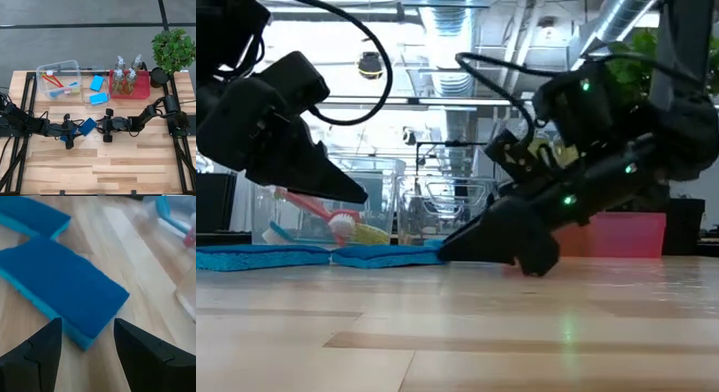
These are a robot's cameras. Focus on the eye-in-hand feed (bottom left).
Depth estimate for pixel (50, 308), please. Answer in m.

0.122

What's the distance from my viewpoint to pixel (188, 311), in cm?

18.8

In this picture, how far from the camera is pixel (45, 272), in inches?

5.6

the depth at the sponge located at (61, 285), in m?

0.138

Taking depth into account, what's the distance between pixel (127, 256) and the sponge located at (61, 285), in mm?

115

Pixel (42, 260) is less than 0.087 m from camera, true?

No.

